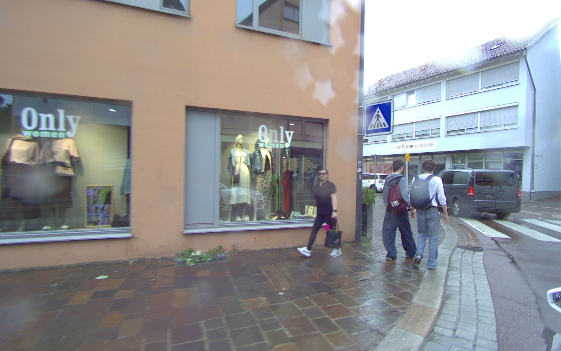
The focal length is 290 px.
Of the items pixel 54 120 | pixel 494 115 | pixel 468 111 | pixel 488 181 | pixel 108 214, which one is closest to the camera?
pixel 54 120

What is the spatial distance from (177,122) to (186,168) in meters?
0.81

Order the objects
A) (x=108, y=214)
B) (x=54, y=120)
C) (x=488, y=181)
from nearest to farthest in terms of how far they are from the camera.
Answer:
(x=54, y=120) → (x=108, y=214) → (x=488, y=181)

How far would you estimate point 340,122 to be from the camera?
6.38 metres

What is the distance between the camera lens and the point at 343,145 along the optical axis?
6.45 metres

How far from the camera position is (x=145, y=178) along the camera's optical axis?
5.01 m

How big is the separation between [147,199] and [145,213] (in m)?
0.24

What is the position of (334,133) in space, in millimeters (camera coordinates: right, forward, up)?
(1143, 6366, 944)

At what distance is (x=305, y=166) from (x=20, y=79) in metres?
5.58

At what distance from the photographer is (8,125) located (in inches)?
196

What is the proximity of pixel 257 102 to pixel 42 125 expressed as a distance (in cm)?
358

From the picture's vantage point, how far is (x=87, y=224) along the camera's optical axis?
523 centimetres

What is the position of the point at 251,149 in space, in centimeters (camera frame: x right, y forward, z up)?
(-70, 654, 62)

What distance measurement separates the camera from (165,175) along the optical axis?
5.15m

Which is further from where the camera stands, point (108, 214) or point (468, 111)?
point (468, 111)

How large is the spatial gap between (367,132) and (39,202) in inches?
250

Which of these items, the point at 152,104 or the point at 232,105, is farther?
the point at 232,105

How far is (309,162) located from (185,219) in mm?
3220

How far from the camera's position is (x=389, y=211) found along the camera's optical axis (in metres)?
5.37

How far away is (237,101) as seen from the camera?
5566mm

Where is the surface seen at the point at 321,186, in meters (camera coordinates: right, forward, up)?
(0.73, 5.40, -0.16)

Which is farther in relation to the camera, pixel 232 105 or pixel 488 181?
pixel 488 181

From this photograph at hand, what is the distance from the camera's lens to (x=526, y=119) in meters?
18.7
